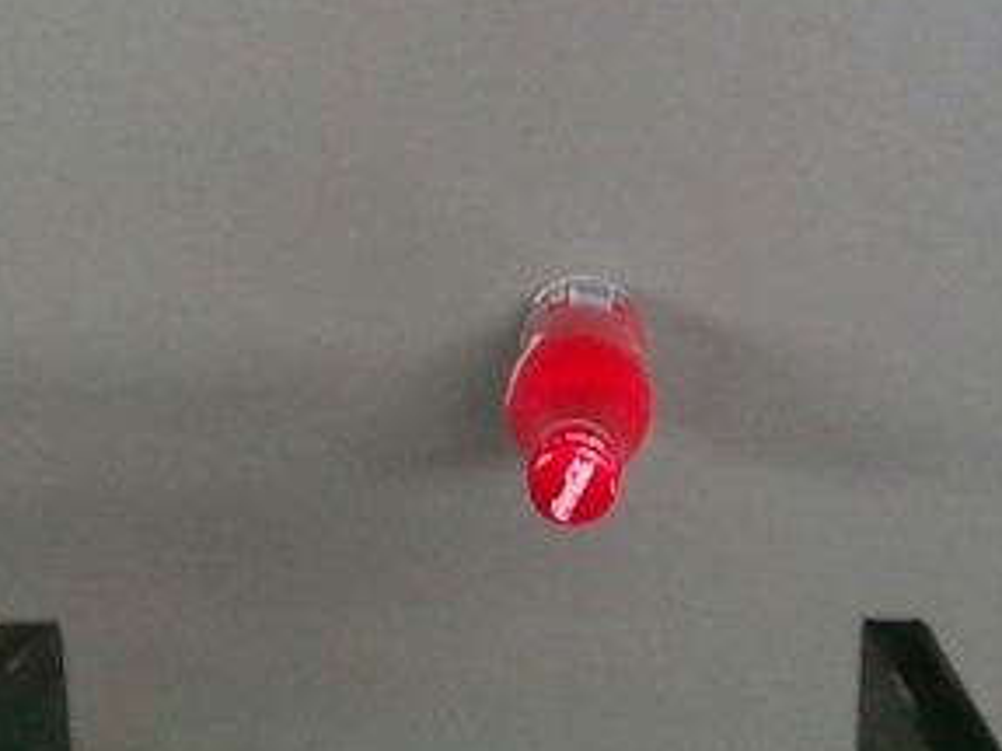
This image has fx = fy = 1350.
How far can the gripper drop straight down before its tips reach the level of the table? Approx. 436 millimeters
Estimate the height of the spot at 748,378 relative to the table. Approx. 0 millimeters
